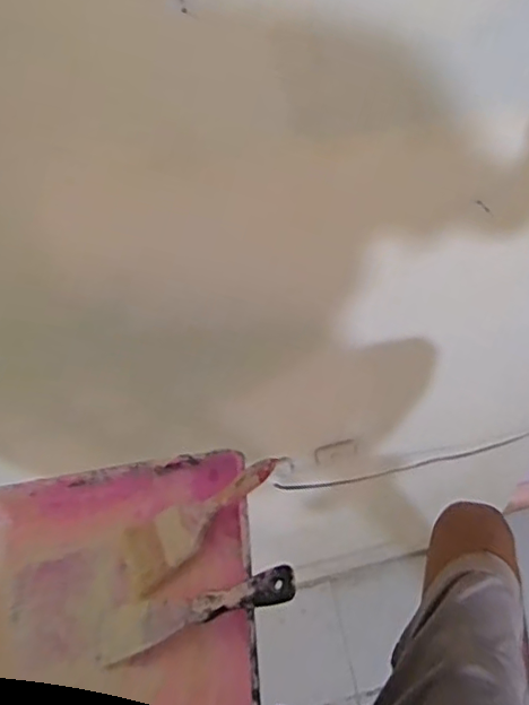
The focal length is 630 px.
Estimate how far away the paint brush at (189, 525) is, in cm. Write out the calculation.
Opposite edges: (129, 585), (277, 459)
Actual span across the line of sight ≈ 19.4 cm
Apparent span = √((277 − 129)² + (585 − 459)²) = 194 px
Depth = focal length × actual span ÷ apparent span = 630 × 19.4 ÷ 194 = 63.0 cm
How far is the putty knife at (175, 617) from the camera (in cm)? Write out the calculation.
Opposite edges: (100, 643), (294, 571)
Actual span across the line of sight ≈ 19.0 cm
Apparent span = √((294 − 100)² + (643 − 571)²) = 207 px
Depth = focal length × actual span ÷ apparent span = 630 × 19.0 ÷ 207 = 57.8 cm
